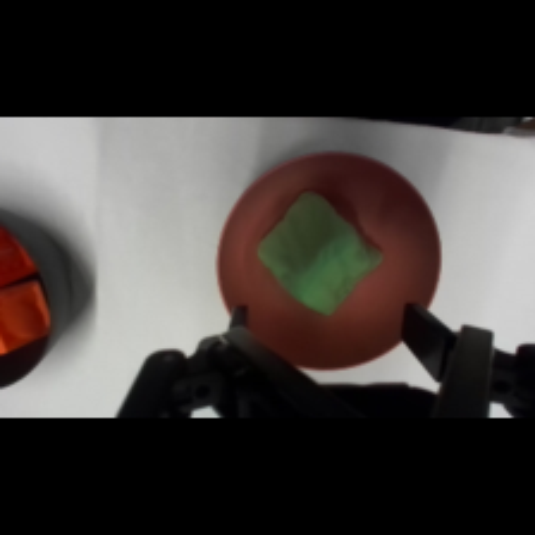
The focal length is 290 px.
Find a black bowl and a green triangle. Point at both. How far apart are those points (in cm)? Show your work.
Black bowl: pixel (53, 292), depth ≈ 24.6 cm
Green triangle: pixel (318, 268), depth ≈ 24.0 cm
Gap in the image plane ≈ 22.6 cm
Depth gap = 24.6 − 24.0 = 0.6 cm
Straight-line distance = √(gap in the image plane² + depth gap²) = √(22.6² + 0.6²) = 22.6 cm
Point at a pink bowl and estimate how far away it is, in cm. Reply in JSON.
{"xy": [407, 228], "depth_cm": 24.3}
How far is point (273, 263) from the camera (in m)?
0.26
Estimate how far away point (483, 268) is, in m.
0.28
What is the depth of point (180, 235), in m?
0.28
